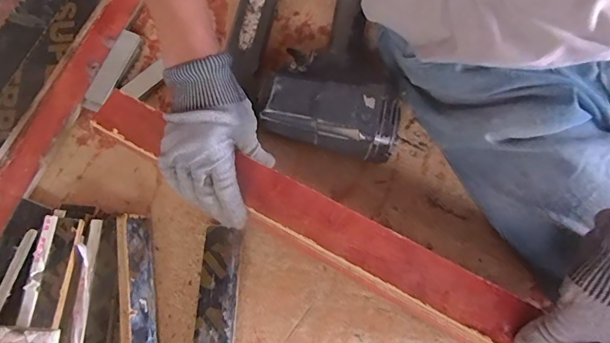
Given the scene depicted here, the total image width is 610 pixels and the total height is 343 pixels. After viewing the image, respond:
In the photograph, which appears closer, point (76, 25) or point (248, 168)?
point (248, 168)

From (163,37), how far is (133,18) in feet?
0.67

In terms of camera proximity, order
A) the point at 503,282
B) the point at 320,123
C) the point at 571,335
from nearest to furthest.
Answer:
the point at 571,335 < the point at 320,123 < the point at 503,282

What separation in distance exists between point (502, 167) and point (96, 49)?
49.4cm

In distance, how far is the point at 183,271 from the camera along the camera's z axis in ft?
1.49

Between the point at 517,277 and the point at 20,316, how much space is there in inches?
20.62

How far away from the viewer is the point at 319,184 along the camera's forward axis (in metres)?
0.49

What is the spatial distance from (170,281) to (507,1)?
42.6cm

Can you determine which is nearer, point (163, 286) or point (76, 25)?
point (163, 286)

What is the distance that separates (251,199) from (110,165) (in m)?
0.20

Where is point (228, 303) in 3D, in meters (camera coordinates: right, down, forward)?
(-0.084, 0.140, 0.436)

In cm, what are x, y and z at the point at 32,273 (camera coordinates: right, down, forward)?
(-28.3, 10.6, 40.0)

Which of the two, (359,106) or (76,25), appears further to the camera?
(76,25)

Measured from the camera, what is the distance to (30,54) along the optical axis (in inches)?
18.94

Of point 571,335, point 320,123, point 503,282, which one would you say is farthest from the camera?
point 503,282

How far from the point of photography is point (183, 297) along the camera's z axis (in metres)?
0.45

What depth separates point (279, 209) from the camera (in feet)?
1.36

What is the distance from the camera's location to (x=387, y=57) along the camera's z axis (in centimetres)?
49.7

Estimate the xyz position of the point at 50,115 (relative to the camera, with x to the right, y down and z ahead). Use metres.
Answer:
(-0.316, -0.069, 0.471)

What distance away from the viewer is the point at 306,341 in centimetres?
44.9

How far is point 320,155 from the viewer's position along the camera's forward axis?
1.654 feet

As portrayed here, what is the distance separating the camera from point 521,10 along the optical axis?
0.36 meters

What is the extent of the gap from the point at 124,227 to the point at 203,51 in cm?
20.2
